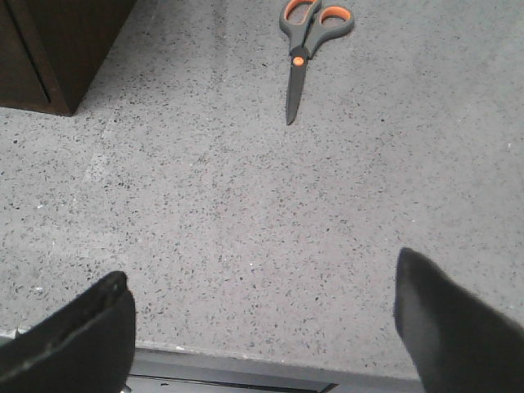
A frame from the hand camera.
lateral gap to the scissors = 46 millimeters right
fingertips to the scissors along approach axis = 360 millimeters
